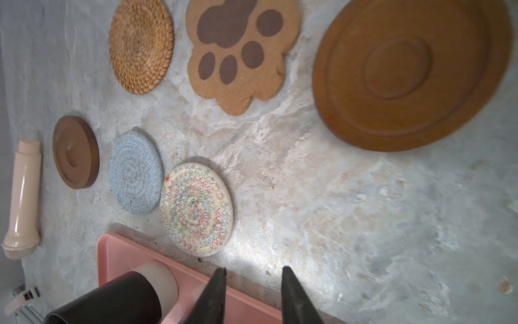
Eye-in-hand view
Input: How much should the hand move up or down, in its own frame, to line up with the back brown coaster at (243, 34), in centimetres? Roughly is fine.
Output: 12 up
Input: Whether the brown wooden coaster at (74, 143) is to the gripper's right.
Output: No.
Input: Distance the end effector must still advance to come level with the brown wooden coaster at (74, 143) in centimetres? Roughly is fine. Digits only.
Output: 22
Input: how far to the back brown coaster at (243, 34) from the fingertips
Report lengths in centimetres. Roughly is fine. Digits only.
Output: 19
